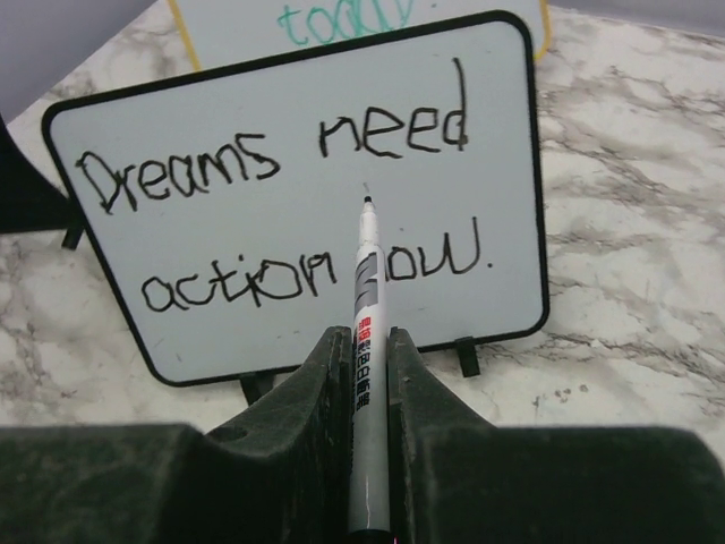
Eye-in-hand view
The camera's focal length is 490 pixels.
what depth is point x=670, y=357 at The depth is 34.2 centimeters.
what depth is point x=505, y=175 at The depth is 29.7 centimeters.
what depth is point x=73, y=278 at The depth is 48.6 centimeters.
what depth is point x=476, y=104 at The depth is 28.2 centimeters.
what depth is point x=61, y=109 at The depth is 30.4 centimeters.
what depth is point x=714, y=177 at The depth is 41.3 centimeters.
